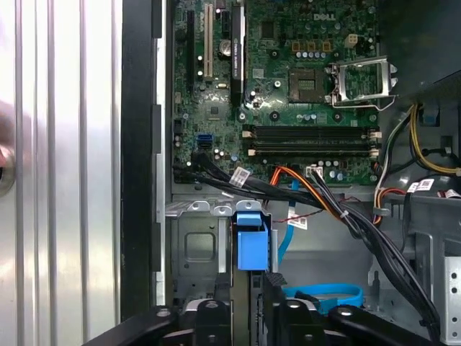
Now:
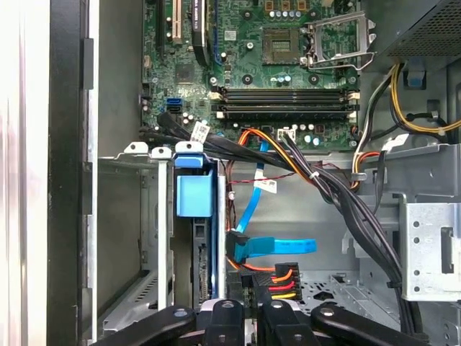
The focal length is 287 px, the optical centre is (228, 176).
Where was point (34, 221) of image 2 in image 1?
[63, 251]
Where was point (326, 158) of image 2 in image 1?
[348, 190]
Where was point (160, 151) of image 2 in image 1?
[222, 209]
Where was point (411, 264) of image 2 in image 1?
[449, 312]
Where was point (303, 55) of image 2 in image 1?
[327, 93]
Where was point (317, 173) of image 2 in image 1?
[346, 212]
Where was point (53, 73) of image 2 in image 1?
[125, 140]
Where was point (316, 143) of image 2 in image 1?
[340, 178]
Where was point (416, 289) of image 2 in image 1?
[454, 334]
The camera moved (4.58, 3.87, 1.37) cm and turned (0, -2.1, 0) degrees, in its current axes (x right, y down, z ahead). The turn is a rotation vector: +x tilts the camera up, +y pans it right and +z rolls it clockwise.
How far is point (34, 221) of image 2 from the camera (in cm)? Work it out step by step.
Match in image 1: (63, 251)
Lens distortion: small
Corrected for the turn = (63, 251) rotated by (0, 2.1, 0) degrees = (77, 250)
Disparity in x = 77 - 34 = 43 px
Pixels from centre = 77 - 228 = -151 px
Depth = (focal length * move right - pixels from centre * move ahead) / disparity = (287 * 4.58 - (-151) * 1.37) / 43 = (1314.46 - (-206.87)) / 43 = 1521.33 / 43 = 35.4 cm
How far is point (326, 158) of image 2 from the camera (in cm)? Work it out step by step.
Match in image 1: (348, 190)
Lens distortion: small
Corrected for the turn = (348, 190) rotated by (0, 2.1, 0) degrees = (361, 190)
Disparity in x = 361 - 326 = 35 px
Pixels from centre = 361 - 228 = 133 px
Depth = (focal length * move right - pixels from centre * move ahead) / disparity = (287 * 4.58 - 133 * 1.37) / 35 = (1314.46 - 182.21) / 35 = 1132.25 / 35 = 32.4 cm
